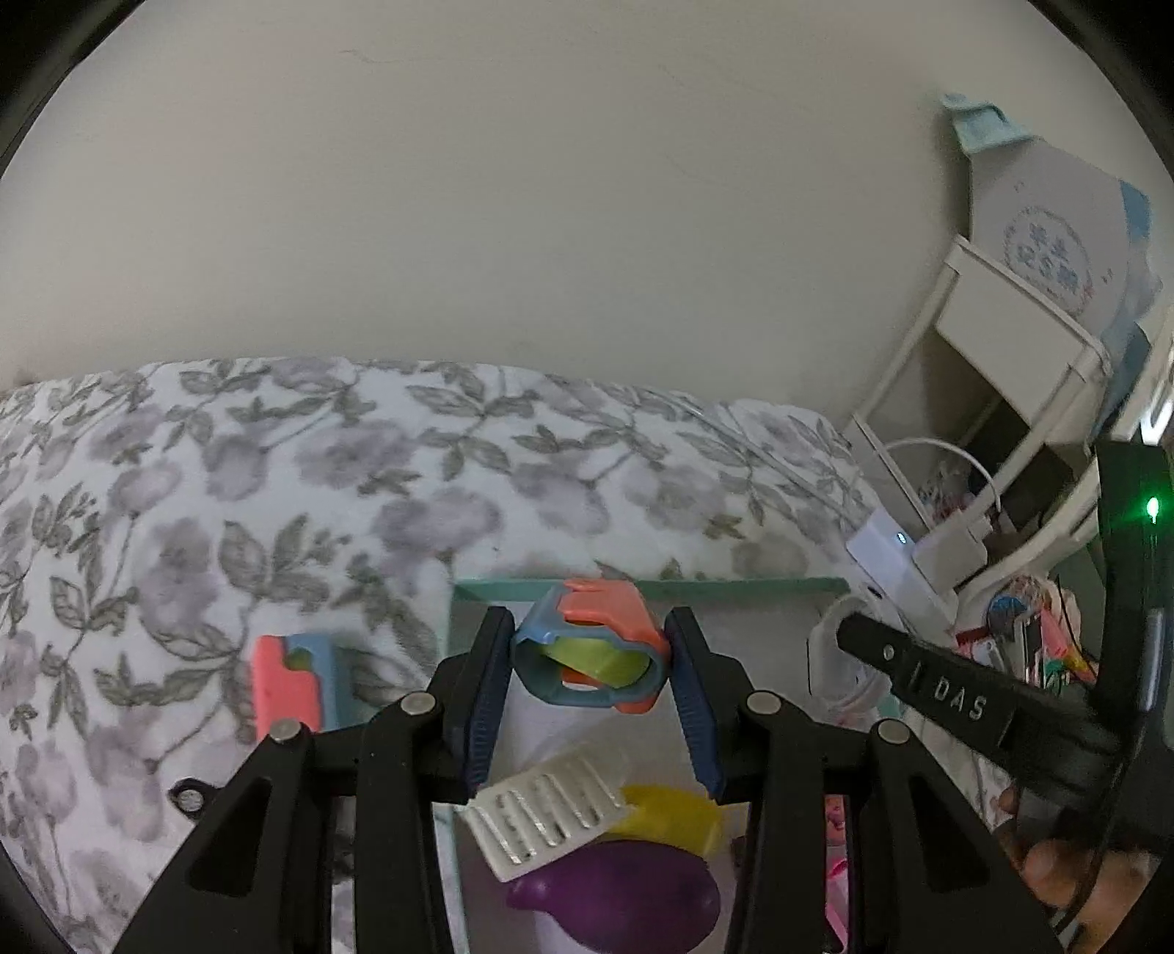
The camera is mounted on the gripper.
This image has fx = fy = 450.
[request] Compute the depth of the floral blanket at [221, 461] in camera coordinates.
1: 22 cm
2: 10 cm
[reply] 1
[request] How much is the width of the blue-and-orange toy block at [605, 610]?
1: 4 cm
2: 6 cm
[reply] 1
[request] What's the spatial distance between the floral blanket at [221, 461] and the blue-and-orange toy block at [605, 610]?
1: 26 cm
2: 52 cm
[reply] 1
